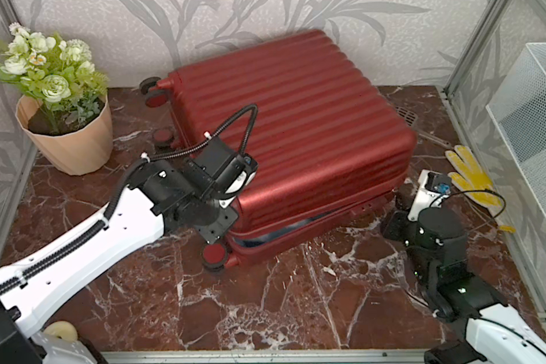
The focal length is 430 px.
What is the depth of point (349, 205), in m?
0.851
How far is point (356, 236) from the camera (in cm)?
94.8
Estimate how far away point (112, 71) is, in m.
1.211
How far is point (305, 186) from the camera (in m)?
0.786
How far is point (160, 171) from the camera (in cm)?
53.7
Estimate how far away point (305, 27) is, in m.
1.122
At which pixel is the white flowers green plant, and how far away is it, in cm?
(70, 89), 87.0 cm
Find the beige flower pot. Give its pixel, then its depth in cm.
(74, 138), 91.2 cm
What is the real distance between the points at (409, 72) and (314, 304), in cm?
73.2
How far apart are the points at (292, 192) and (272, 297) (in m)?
0.243
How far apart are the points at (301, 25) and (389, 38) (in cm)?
24.9
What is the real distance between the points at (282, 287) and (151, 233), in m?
0.469
